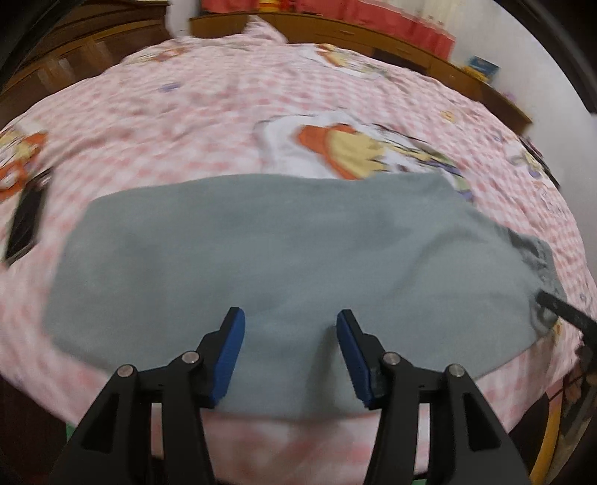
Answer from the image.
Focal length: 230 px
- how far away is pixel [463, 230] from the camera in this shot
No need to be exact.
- 18 centimetres.
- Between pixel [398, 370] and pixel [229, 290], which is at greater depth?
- Pixel [229, 290].
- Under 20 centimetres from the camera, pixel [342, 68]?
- No.
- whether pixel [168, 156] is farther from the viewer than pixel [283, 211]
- Yes.
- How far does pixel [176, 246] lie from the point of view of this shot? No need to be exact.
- 14 centimetres.
